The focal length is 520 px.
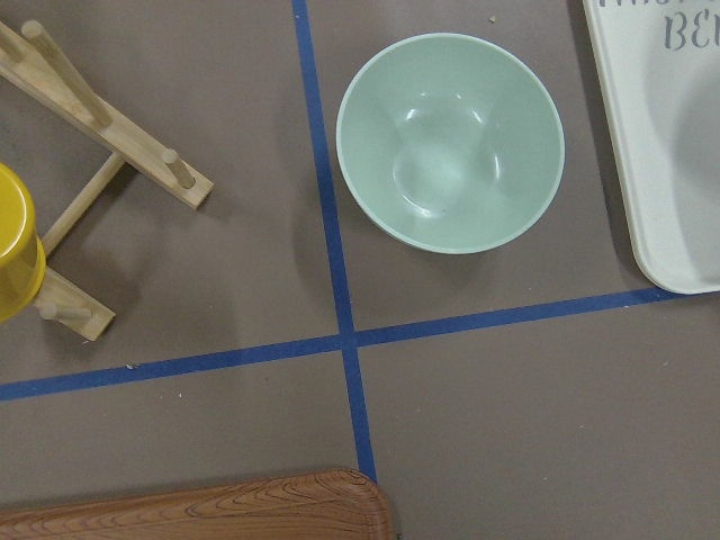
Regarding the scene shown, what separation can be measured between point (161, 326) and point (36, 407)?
8.7 centimetres

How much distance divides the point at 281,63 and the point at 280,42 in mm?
16

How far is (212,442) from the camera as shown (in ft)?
1.05

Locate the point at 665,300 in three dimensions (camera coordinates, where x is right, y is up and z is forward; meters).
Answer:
(0.208, -0.020, 0.356)

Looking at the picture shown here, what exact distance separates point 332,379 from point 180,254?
12.6 centimetres

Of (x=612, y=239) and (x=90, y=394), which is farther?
(x=612, y=239)

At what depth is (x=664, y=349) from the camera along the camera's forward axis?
351mm

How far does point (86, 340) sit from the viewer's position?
32.3 centimetres

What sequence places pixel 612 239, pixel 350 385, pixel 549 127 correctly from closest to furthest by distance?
pixel 549 127 < pixel 350 385 < pixel 612 239

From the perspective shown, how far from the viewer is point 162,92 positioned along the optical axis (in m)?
0.35

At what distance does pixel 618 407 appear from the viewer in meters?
0.34

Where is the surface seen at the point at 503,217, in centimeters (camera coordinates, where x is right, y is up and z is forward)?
(8.6, 3.3, 31.4)

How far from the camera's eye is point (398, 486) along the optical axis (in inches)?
12.80

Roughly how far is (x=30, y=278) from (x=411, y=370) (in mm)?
225

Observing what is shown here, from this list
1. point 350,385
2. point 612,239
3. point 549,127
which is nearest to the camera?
point 549,127

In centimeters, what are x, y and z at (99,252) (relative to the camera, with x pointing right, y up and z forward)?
(-16.5, 1.3, 33.1)

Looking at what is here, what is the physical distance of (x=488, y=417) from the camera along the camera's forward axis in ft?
1.10

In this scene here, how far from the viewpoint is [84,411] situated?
31.7cm

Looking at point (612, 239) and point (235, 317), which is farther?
point (612, 239)

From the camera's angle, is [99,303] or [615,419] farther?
[615,419]

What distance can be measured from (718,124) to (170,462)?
43.8 centimetres

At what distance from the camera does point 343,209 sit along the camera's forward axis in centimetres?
34.7

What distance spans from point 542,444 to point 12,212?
1.066 feet
